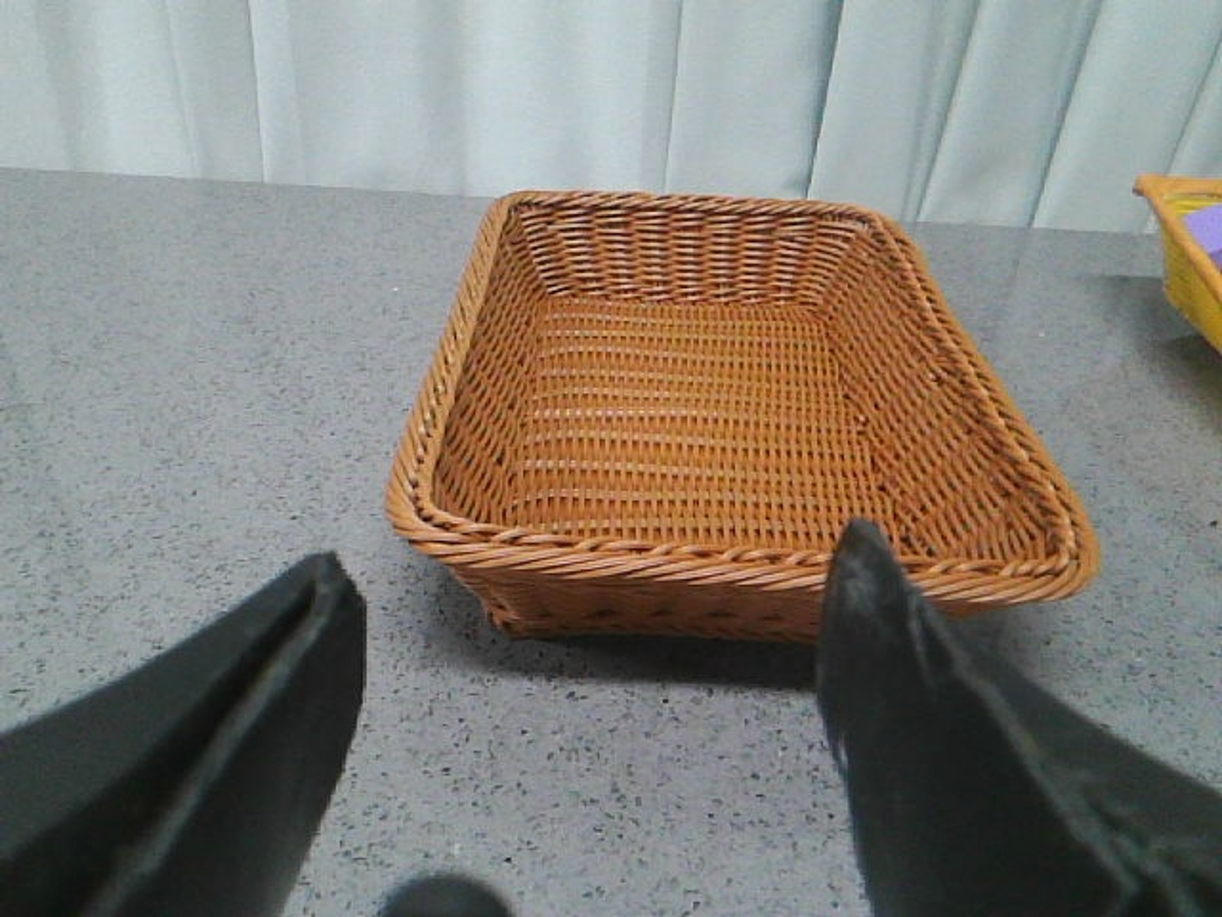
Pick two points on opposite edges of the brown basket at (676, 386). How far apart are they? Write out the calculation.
Physical span ~ 24.2 cm
Edges: (413, 411), (1023, 423)
Apparent span = sqrt((1023 - 413)**2 + (423 - 411)**2) = 610 px
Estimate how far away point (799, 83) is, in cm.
70.5
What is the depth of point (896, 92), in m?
0.707
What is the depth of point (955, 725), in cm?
8.5
